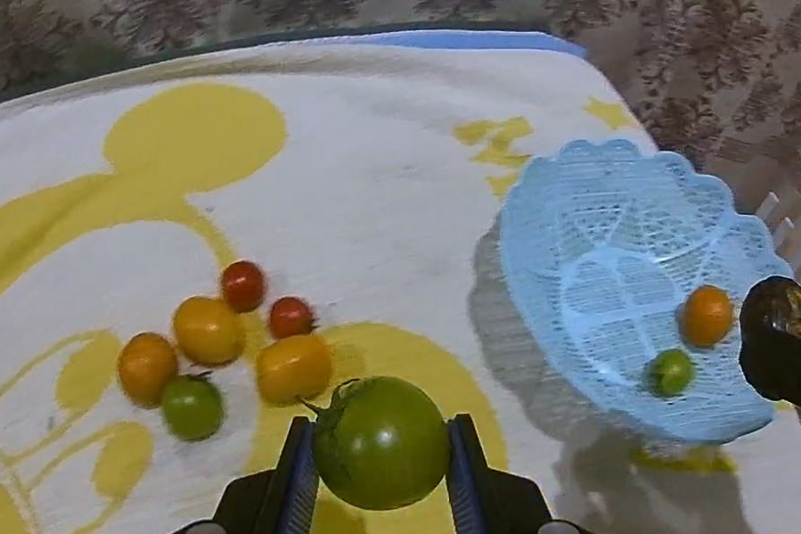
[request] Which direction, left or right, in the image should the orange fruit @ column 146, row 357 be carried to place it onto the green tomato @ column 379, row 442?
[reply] right
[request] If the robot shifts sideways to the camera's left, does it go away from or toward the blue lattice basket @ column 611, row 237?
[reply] away from
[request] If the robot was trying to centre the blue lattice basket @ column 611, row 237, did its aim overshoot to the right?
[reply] no
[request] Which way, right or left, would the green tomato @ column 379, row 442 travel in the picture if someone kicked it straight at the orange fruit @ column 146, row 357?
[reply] left
